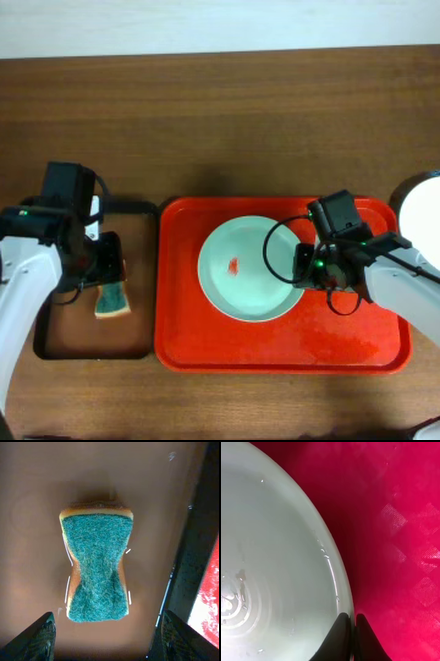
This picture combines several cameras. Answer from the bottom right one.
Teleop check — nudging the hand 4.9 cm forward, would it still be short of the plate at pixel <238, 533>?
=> no
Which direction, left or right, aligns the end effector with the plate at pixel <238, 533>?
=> left
